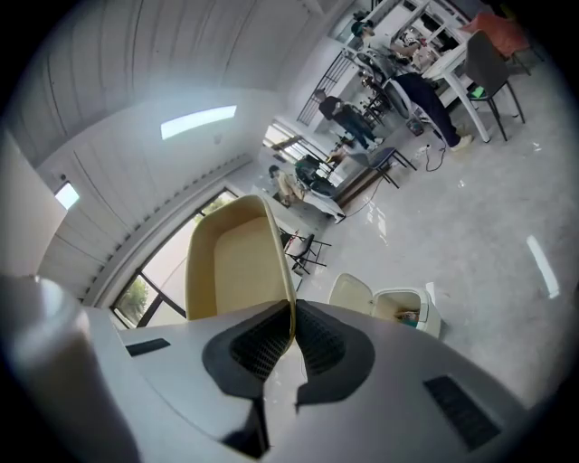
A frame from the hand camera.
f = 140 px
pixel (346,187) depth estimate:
9.5 ft.
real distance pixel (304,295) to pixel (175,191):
9.5 ft.
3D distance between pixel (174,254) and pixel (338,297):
9.3 ft.
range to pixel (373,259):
4.1 ft.
